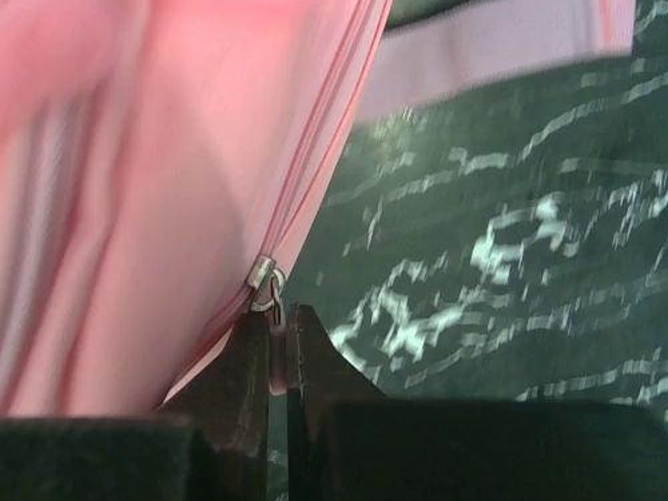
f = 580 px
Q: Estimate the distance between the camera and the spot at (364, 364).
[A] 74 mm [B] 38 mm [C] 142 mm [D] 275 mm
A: D
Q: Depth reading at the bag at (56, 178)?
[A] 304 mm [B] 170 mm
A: B
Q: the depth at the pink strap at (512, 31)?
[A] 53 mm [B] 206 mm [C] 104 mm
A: B
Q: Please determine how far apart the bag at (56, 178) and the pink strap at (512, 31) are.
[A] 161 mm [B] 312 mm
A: A
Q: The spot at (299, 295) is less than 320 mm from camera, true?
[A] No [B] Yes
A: B
